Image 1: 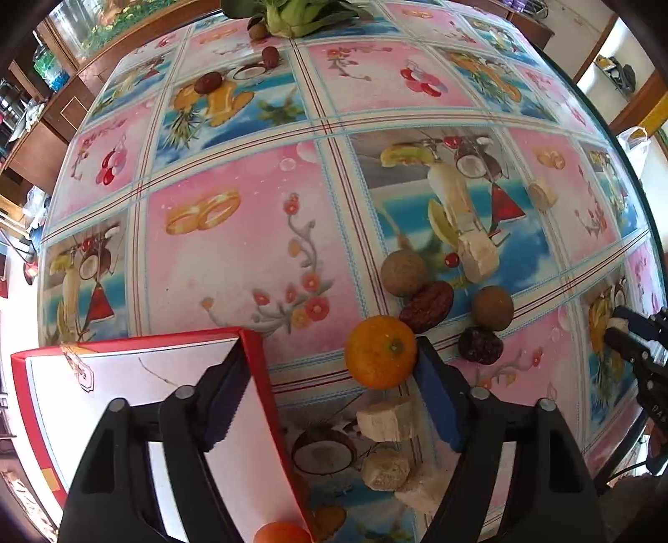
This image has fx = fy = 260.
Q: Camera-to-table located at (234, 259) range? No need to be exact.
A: 131 millimetres
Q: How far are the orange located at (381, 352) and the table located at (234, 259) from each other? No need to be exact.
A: 89 millimetres
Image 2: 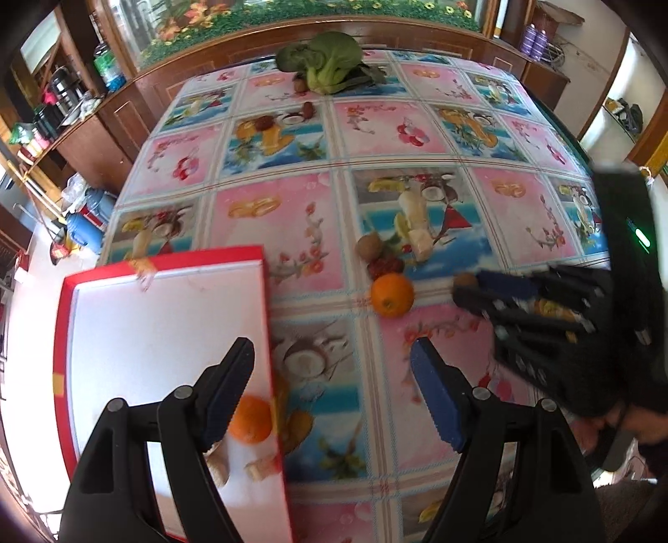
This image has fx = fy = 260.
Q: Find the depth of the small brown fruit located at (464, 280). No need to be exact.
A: 179 millimetres
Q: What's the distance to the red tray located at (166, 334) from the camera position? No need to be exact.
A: 182 millimetres
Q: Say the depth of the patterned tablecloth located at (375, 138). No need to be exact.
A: 268 millimetres
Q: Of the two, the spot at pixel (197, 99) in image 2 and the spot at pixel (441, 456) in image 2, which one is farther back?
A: the spot at pixel (197, 99) in image 2
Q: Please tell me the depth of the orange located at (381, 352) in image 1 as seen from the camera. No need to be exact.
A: 97 millimetres
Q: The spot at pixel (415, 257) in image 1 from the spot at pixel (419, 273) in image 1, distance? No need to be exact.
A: 7 millimetres
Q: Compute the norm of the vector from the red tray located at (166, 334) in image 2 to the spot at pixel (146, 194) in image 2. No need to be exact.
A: 190 millimetres
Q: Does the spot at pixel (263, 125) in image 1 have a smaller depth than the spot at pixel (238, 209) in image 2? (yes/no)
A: yes
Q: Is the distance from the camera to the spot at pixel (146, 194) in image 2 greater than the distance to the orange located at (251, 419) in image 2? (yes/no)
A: yes
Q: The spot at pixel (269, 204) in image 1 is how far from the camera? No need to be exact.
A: 138 millimetres
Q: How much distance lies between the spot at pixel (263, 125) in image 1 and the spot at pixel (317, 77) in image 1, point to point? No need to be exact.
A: 70 millimetres
